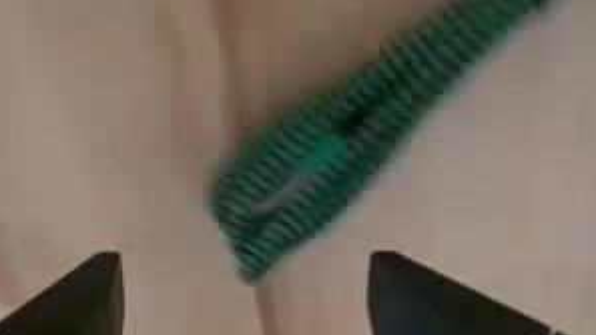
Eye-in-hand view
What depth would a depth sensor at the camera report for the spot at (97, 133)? around 148 millimeters
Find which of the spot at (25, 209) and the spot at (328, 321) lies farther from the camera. the spot at (328, 321)
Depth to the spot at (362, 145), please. around 140 millimeters
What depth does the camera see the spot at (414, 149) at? around 159 millimeters
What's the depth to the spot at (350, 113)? around 140 millimeters
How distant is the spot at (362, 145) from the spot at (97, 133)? around 61 millimeters
